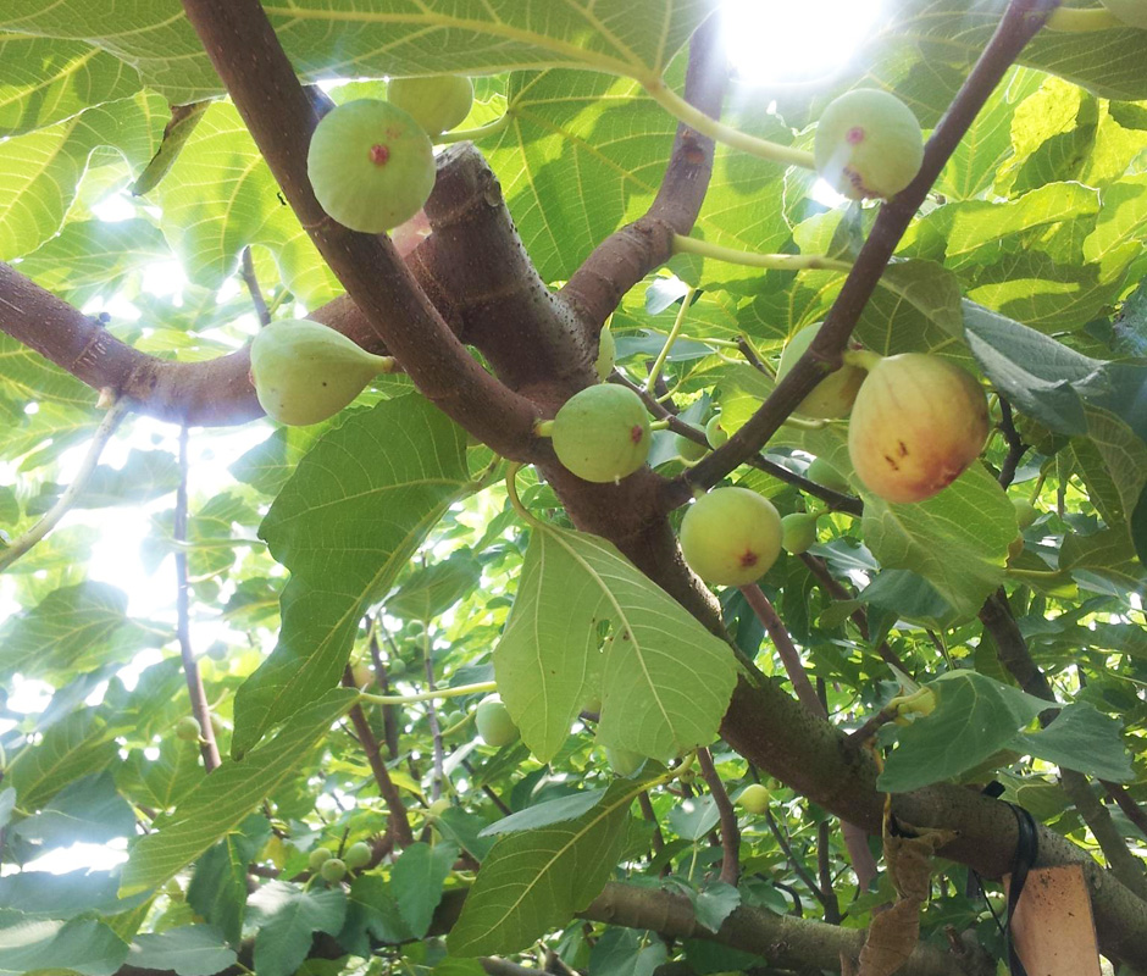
A straight line from the thin twig @ (187,624) to the large green leaf @ (347,544) would be 52 cm long.
The distance from the camera to the yellow fig @ (915,426) is 44 cm.
Of the large green leaf @ (347,544) and the thin twig @ (187,624), the one farther from the camera is the thin twig.
Seen from the camera, the fig stem @ (758,258) lies at a depth of 50 cm.
The scene depth at the spot at (526,447) is 51 cm.
